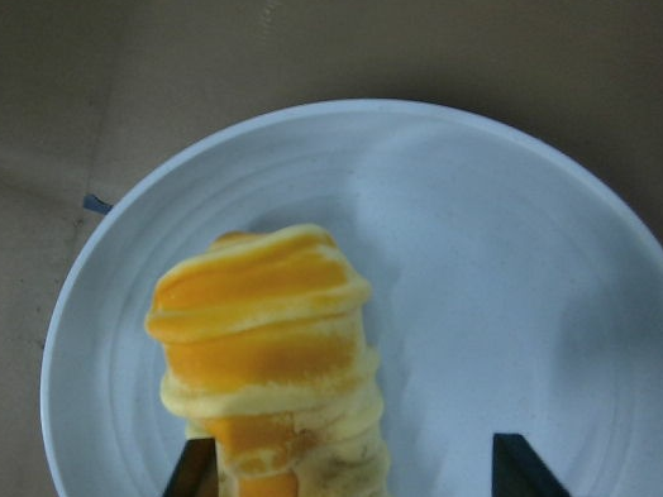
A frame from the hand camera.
The spot at column 525, row 383 is how far from the spot at column 421, row 288, in m?
Answer:
0.047
The spot at column 624, row 6 is how far from the spot at column 618, row 462, in m?
Answer:
0.142
The spot at column 62, row 378 is how far from the spot at column 642, row 425, in m?
Answer:
0.185
does the camera sit more than 0.1 metres from the spot at column 421, row 288
Answer:
Yes.
